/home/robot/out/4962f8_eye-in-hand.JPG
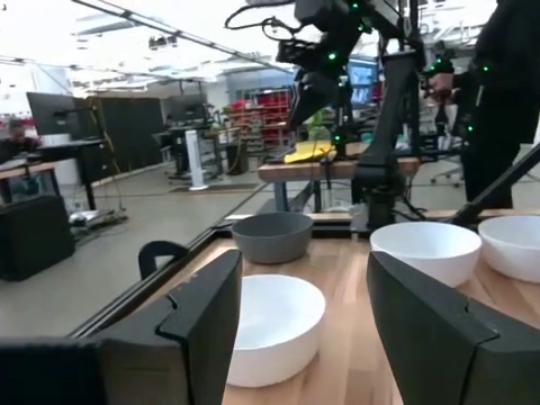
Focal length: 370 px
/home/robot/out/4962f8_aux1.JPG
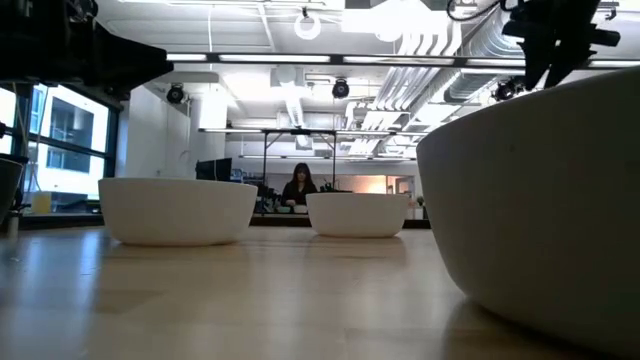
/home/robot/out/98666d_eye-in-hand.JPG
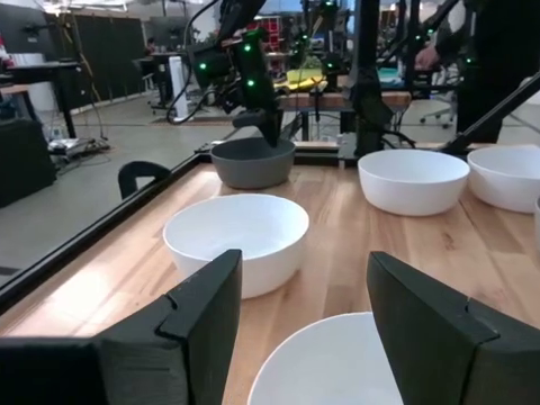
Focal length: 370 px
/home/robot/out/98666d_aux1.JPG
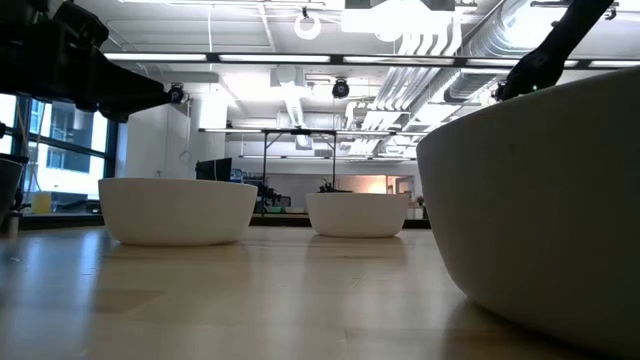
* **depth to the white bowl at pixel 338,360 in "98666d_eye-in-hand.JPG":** 0.26 m
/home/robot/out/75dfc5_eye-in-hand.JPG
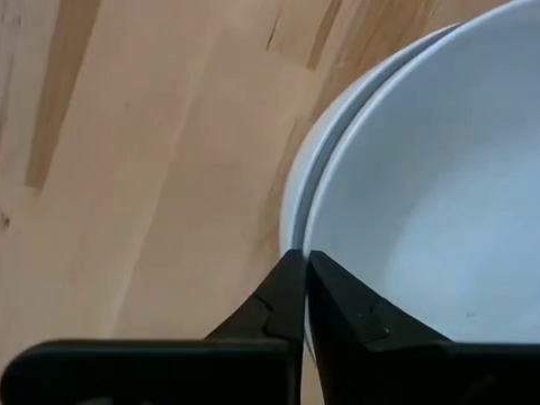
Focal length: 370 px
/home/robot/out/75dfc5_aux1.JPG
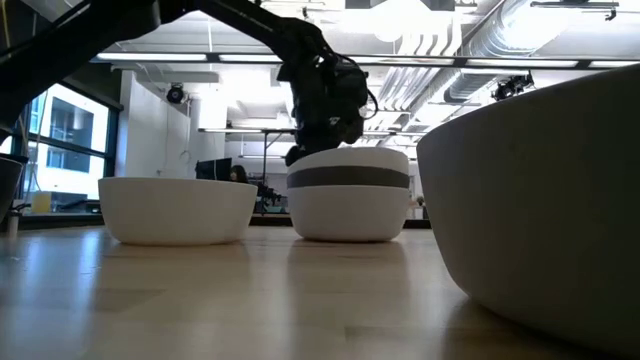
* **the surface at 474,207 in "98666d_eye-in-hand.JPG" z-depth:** 0.54 m
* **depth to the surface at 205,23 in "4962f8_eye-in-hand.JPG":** 5.19 m
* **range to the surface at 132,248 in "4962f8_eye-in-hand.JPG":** 3.69 m
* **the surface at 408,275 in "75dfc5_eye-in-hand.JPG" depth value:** 0.15 m
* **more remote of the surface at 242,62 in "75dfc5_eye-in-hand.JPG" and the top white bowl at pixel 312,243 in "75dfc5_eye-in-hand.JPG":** the surface at 242,62 in "75dfc5_eye-in-hand.JPG"
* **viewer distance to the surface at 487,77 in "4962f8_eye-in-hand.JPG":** 1.34 m
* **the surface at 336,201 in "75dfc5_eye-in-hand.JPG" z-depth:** 0.12 m
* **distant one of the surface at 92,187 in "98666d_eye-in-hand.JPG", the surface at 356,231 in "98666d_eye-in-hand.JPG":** the surface at 92,187 in "98666d_eye-in-hand.JPG"
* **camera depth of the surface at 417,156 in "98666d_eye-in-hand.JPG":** 0.62 m
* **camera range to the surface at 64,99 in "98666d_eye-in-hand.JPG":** 3.92 m
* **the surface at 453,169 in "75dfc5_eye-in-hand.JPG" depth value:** 0.14 m
